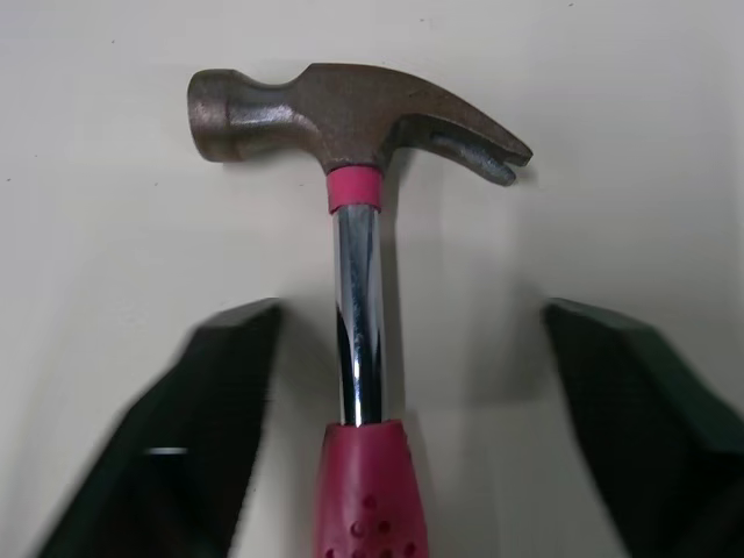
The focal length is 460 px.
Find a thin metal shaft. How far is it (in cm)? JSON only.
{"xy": [355, 221], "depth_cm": 9.4}
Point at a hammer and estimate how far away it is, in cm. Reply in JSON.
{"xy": [347, 113], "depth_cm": 9.5}
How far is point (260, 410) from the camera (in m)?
0.09
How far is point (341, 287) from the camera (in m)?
0.09
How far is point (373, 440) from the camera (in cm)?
8.6
